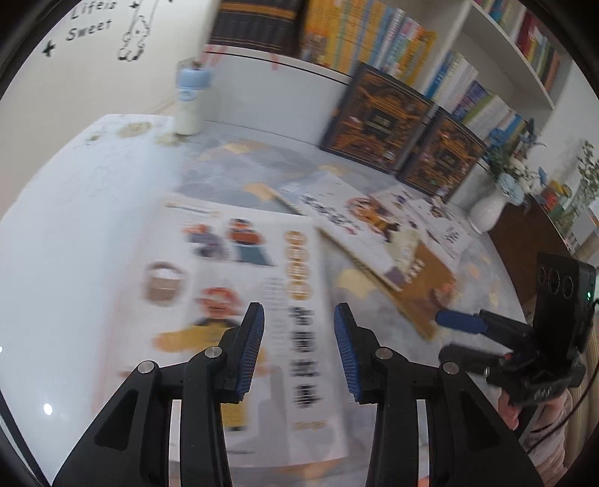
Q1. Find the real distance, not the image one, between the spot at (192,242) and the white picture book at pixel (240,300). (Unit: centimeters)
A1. Around 6.6 cm, point to point.

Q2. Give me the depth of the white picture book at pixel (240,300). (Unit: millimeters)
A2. That's 167 mm.

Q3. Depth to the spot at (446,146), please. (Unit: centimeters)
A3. That's 45.6 cm.

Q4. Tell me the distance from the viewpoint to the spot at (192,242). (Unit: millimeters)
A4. Around 183 mm.

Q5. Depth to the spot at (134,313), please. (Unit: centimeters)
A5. About 13.6 cm.

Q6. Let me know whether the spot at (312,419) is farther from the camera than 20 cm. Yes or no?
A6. no

